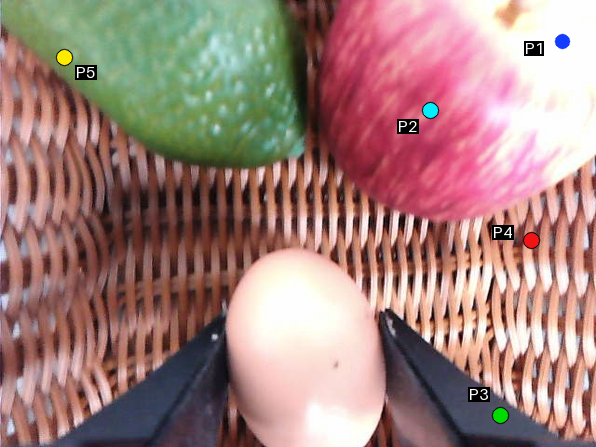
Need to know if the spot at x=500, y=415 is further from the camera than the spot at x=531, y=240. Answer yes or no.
No.
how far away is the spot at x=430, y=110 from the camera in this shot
The spot at x=430, y=110 appears at a camera distance of 3.1 inches.
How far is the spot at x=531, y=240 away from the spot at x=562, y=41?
The segment joining the spot at x=531, y=240 and the spot at x=562, y=41 has a length of 3.0 inches.
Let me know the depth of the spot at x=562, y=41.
The distance from the camera to the spot at x=562, y=41 is 3.0 inches.
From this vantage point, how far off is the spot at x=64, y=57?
The camera is separated from the spot at x=64, y=57 by 3.4 inches.
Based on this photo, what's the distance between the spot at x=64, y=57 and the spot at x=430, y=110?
The distance of the spot at x=64, y=57 from the spot at x=430, y=110 is about 2.9 inches.
